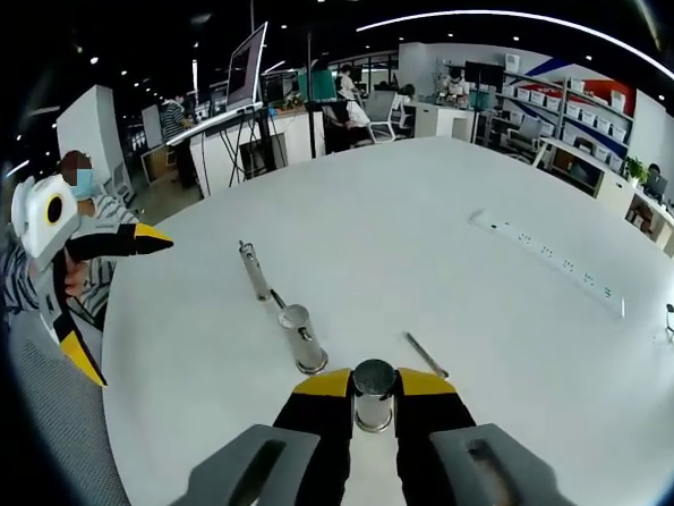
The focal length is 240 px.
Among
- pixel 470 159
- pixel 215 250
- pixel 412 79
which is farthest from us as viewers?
pixel 412 79

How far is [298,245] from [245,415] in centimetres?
21.4

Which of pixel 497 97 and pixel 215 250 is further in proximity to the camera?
pixel 497 97

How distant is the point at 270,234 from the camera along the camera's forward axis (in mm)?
338

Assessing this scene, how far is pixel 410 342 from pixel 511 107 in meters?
5.333

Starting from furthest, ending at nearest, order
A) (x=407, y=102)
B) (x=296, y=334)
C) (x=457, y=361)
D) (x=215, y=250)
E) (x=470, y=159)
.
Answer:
(x=407, y=102), (x=470, y=159), (x=215, y=250), (x=457, y=361), (x=296, y=334)

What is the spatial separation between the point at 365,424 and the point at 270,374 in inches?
3.51

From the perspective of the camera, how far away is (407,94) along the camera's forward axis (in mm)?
3939

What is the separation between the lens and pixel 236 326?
21.7 cm

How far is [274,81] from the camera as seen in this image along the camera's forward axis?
3141 millimetres

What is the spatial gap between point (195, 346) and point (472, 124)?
157.49 inches

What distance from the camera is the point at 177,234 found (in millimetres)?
381

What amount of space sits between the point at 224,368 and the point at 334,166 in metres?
0.493

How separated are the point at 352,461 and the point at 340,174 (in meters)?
0.500

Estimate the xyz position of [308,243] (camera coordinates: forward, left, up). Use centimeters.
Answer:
(31.2, 3.7, 1.3)

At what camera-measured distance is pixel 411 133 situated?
309.4 centimetres

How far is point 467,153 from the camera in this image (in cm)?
64.8

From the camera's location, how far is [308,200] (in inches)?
16.26

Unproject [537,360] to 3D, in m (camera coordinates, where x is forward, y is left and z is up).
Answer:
(0.145, -0.180, -0.097)

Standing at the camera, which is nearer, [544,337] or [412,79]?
[544,337]

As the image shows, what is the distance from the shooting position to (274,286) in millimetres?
256

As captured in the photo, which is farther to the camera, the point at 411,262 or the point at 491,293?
the point at 411,262

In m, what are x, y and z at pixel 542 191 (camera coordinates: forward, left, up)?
(0.433, -0.515, 0.169)
